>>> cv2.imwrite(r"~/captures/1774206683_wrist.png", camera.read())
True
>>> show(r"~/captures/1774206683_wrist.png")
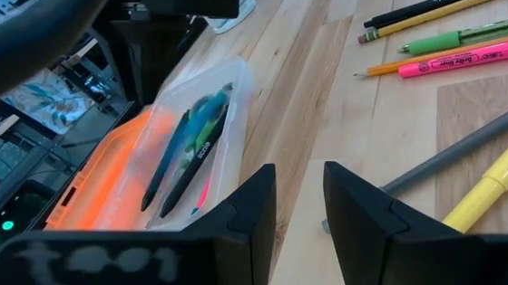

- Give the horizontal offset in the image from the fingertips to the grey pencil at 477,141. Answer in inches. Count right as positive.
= 3.9
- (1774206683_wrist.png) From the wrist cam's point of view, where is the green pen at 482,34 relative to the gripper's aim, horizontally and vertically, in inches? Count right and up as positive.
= 5.3, 1.8
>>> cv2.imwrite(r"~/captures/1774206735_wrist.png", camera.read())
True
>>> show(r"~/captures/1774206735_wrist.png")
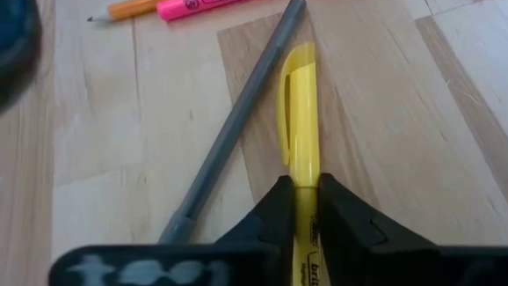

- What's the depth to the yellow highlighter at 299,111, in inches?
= 3.9
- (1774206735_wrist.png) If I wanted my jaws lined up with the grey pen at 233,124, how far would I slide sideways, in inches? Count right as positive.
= -1.1
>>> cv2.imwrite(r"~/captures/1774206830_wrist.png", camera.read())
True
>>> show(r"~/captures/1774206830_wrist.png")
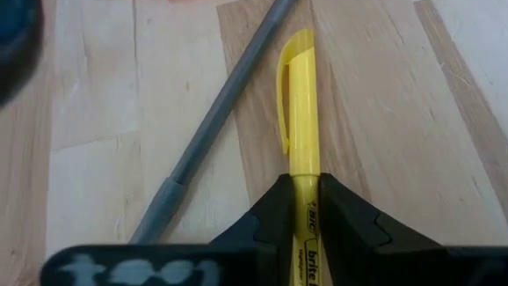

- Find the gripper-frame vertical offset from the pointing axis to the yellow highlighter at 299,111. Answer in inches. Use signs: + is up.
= 1.2
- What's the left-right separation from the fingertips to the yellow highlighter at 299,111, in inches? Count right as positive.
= -0.2
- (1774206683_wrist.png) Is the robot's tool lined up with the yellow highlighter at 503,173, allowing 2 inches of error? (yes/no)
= No.
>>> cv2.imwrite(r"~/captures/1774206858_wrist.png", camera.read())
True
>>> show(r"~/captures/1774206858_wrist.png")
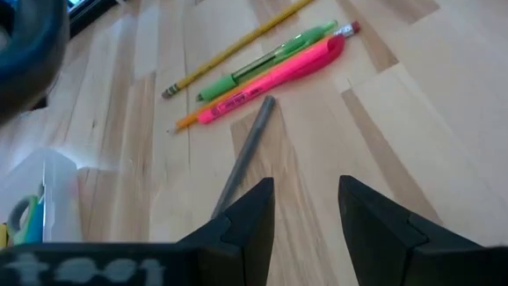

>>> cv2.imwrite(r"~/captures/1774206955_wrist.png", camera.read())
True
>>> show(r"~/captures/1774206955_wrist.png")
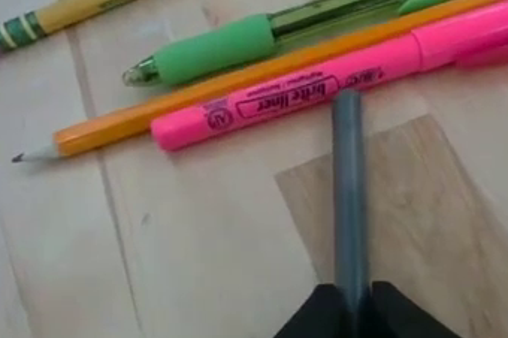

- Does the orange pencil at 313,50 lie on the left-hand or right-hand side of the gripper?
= left
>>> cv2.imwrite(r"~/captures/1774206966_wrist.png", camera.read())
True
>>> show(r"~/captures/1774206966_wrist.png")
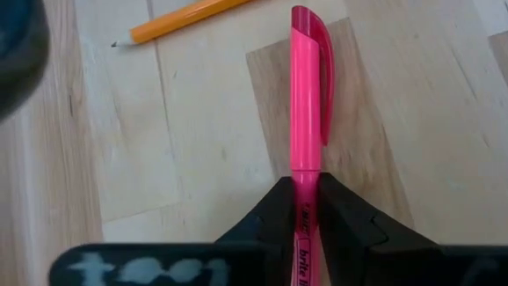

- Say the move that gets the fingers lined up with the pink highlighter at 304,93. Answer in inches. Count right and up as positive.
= -0.1, 1.5
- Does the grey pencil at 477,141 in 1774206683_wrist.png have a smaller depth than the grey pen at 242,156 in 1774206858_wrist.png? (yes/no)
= Yes.
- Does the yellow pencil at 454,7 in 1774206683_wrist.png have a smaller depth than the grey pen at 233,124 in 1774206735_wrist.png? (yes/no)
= No.
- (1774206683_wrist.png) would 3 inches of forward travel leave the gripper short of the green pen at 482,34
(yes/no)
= Yes.
